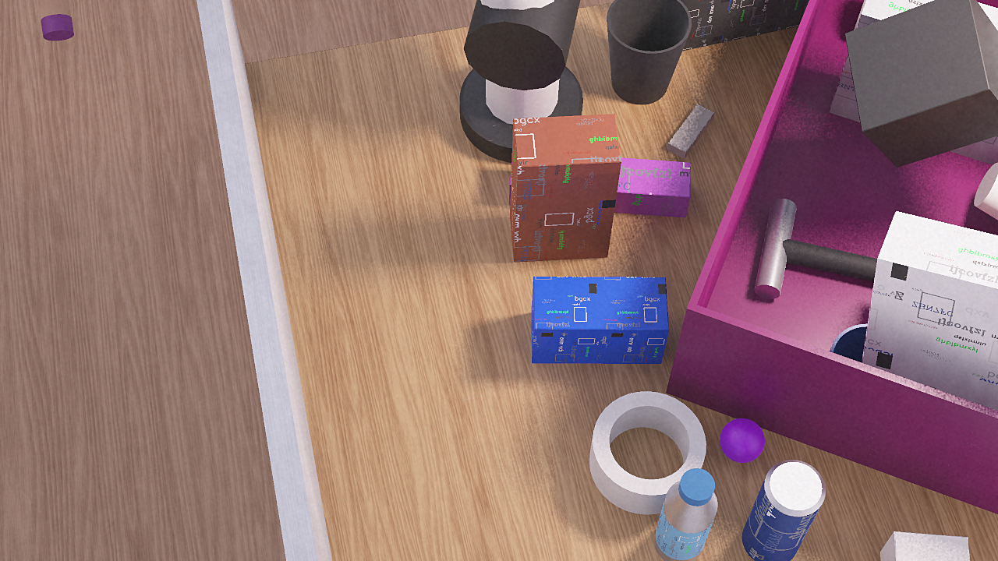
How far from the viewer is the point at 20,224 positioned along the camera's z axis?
2.49m

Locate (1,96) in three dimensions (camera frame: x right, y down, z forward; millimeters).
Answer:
(-896, -332, 2630)

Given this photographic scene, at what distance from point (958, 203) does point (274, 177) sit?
73.9 cm

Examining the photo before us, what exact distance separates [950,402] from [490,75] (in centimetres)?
55.6

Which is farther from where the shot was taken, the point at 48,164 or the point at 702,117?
the point at 48,164

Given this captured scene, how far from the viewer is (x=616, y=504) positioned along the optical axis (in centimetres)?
139.3

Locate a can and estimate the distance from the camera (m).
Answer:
(783, 511), 1.255 m

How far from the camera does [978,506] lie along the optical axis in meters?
1.40

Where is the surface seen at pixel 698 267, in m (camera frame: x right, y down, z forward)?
(0.209, -0.014, 1.534)

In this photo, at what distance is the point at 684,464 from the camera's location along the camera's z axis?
4.482 ft

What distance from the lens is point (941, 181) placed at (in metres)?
1.59

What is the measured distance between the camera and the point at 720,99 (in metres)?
1.65

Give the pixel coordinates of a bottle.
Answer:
(686, 516)

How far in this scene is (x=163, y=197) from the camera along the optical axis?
2522 millimetres

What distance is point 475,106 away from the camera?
1.59 m

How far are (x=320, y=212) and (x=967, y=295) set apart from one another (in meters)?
0.68

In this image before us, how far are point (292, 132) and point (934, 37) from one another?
68.6cm

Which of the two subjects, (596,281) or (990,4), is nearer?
(596,281)

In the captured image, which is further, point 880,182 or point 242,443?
point 242,443
